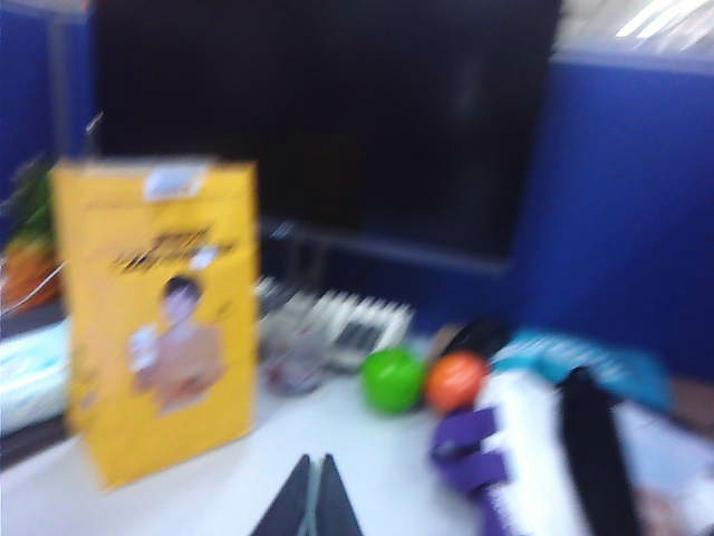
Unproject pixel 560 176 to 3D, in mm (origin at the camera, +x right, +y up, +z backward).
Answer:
(273, 124, -705)

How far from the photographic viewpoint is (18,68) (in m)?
0.836

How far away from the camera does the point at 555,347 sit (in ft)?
2.223

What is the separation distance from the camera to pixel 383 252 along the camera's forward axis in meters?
0.683

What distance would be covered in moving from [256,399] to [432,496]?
0.803 ft

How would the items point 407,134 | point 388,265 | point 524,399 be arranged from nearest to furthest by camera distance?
point 524,399 < point 407,134 < point 388,265

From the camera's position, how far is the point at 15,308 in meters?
0.756

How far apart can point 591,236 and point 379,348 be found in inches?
13.31

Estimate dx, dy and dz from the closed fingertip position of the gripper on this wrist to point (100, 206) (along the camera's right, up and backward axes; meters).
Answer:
(-0.199, 0.085, -0.308)

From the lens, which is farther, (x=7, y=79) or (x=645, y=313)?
(x=7, y=79)

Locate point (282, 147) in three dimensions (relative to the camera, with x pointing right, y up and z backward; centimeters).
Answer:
(-10.7, 15.7, -67.6)

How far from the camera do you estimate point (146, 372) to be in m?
0.456

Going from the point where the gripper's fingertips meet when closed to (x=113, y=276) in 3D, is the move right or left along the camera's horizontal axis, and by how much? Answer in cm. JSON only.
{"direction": "left", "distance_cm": 19.7}

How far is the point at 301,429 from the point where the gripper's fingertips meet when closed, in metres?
0.512

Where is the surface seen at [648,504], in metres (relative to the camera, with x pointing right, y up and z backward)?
(0.247, -0.206, -0.440)

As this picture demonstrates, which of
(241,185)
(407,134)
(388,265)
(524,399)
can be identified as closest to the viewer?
(241,185)

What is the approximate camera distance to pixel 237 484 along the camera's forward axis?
49.0 centimetres

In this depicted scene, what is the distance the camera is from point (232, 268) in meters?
0.493

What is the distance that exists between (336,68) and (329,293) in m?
0.364

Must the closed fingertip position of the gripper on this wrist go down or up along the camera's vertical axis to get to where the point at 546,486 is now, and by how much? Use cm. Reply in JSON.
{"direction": "down", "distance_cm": 15.6}

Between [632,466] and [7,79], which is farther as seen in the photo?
[7,79]

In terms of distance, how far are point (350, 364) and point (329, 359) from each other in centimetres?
3.0

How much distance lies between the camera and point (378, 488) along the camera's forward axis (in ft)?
1.654

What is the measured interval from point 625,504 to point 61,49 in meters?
1.058

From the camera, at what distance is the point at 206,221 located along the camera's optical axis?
1.524 ft

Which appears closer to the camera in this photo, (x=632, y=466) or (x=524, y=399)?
(x=632, y=466)

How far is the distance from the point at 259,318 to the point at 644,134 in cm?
58.0
